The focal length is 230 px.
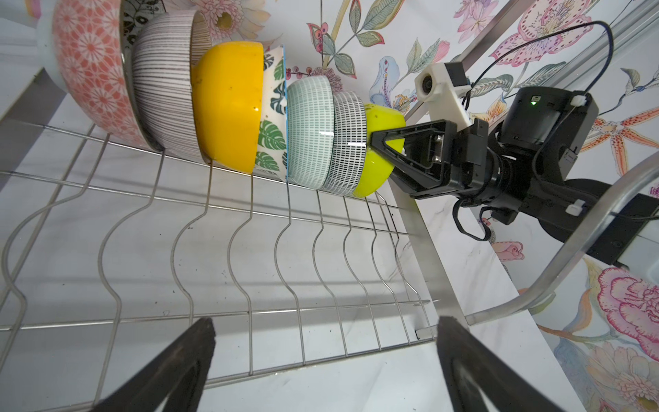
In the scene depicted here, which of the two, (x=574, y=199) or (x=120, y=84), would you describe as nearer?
(x=120, y=84)

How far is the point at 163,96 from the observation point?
0.505 ft

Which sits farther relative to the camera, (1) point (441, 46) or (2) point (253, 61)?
(1) point (441, 46)

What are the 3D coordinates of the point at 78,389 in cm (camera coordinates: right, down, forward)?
(-14.7, 10.4, 13.7)

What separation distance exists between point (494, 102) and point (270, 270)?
0.616 m

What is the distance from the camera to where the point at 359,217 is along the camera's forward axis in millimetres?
334

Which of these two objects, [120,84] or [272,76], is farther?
[272,76]

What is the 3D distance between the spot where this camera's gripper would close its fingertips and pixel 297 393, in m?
0.140

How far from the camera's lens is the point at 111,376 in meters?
0.146

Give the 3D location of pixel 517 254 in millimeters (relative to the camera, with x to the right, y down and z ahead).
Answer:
(449, 118, 542)

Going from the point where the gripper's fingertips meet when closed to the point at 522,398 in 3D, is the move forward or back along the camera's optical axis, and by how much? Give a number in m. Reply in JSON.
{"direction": "back", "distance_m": 0.037}

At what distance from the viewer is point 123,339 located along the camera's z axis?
15.6 cm

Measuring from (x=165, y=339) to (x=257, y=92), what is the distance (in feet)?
0.598

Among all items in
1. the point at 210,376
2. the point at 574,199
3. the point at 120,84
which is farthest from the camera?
the point at 574,199

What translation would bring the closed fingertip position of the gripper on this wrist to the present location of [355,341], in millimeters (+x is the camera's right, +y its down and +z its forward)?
(29, 86, 144)

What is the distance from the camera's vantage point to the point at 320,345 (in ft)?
0.721

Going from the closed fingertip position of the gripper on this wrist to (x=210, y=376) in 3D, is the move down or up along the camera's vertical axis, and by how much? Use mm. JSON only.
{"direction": "down", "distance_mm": 70}

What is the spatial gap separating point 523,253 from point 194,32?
0.703m

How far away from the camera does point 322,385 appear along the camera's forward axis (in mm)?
203

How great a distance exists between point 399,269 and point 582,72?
565 millimetres

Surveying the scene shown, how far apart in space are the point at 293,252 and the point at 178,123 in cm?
15.4

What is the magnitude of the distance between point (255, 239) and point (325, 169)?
0.099 m

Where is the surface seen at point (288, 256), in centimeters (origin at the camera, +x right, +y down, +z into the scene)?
(-4.1, 5.6, 24.8)

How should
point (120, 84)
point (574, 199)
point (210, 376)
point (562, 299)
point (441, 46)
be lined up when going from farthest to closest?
point (562, 299) → point (441, 46) → point (574, 199) → point (210, 376) → point (120, 84)

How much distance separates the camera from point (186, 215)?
0.716 ft

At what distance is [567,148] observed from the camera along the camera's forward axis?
0.216 metres

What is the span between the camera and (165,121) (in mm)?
162
